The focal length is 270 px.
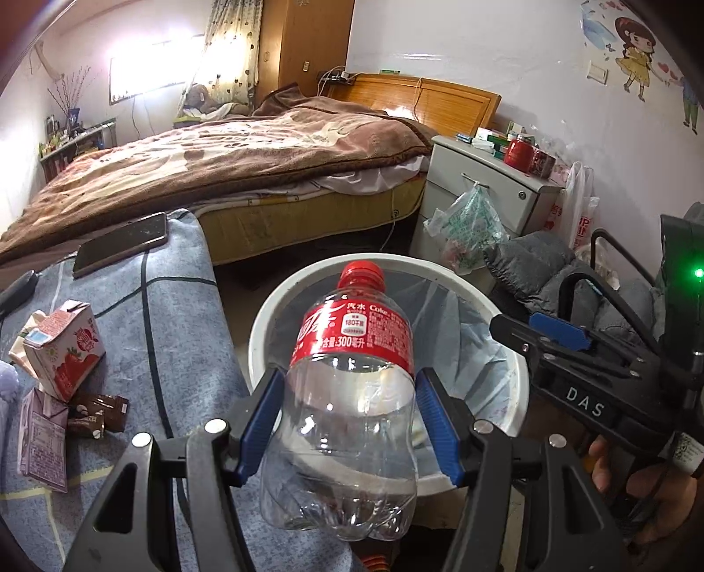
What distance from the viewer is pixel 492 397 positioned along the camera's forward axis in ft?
0.73

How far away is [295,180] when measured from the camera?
687 millimetres

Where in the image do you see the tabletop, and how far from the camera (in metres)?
(176, 317), 0.196 metres

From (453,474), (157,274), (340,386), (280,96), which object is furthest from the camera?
(280,96)

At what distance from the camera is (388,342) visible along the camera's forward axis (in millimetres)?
109

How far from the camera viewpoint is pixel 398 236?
1.05m

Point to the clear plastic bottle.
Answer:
(348, 396)

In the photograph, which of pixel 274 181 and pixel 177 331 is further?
pixel 274 181

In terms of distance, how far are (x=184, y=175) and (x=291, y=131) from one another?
754 millimetres

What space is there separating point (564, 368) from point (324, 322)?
0.358 ft

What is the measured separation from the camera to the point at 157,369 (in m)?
0.16

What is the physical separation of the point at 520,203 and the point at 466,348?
1.804ft

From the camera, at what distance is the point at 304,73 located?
4.833 ft

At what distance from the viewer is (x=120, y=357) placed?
0.16m

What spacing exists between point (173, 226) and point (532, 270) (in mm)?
602

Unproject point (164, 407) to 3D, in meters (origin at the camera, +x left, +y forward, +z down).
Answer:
(0.128, 0.147, 0.072)

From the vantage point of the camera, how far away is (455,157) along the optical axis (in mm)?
699

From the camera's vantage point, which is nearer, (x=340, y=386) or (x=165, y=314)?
(x=340, y=386)

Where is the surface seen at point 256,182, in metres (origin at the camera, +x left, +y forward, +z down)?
(0.242, 0.632, -0.318)
